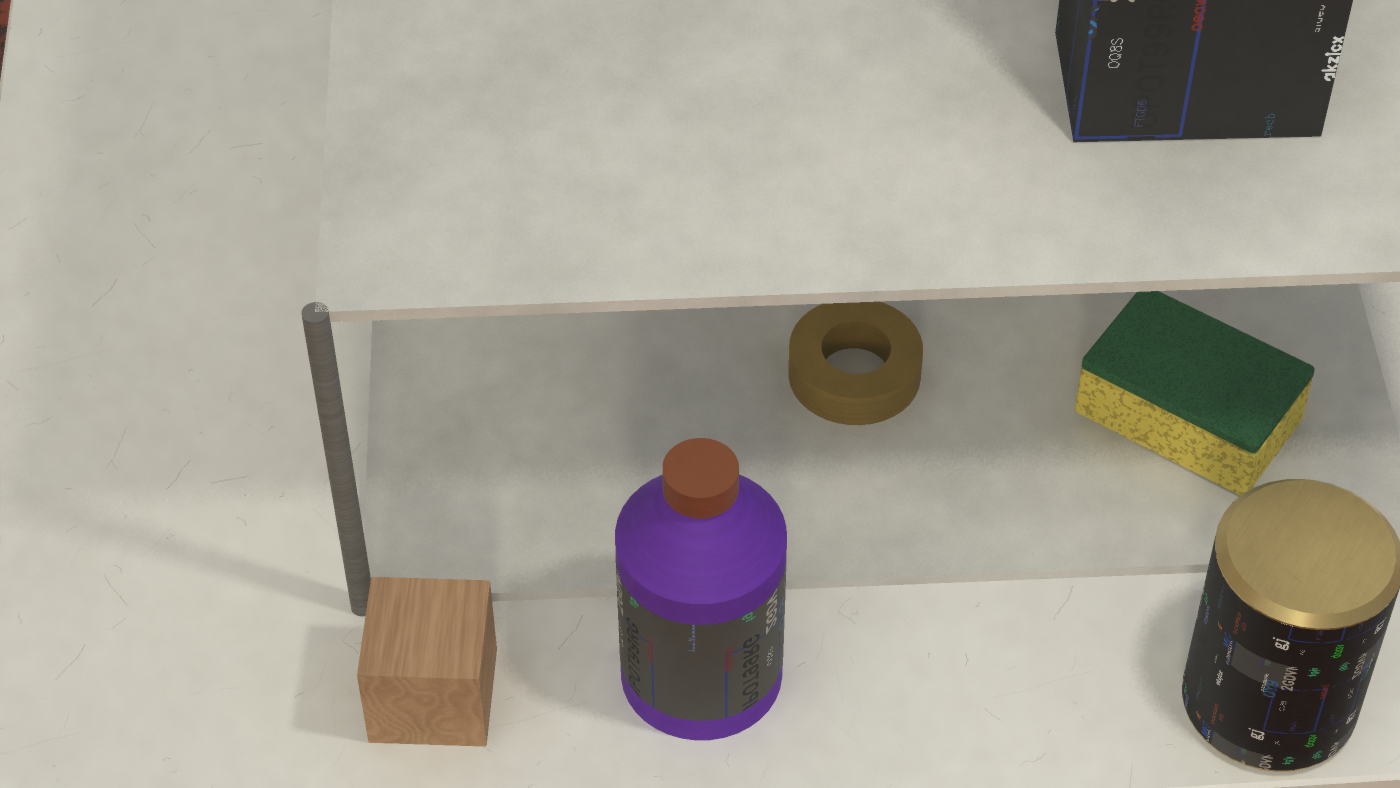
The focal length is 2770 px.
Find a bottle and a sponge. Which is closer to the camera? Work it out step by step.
Bottle: pixel (701, 595), depth: about 109.0 cm
Sponge: pixel (1193, 389), depth: about 123.3 cm
Comparison: 109.0 < 123.3
Answer: bottle
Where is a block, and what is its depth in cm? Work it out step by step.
Location: (428, 661)
Endpoints: (424, 744), (429, 579)
Apparent size = sqrt((429 - 424)^2 + (744 - 579)^2) = 165 px
Physical size: about 6.9 cm
Depth = focal length * physical size / apparent size = 2770 * 6.9 / 165 = 115.8 cm
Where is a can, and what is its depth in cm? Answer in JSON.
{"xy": [1290, 623], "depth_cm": 107.3}
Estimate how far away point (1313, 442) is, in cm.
126.1
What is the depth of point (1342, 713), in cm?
112.7
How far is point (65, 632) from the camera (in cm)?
120.2
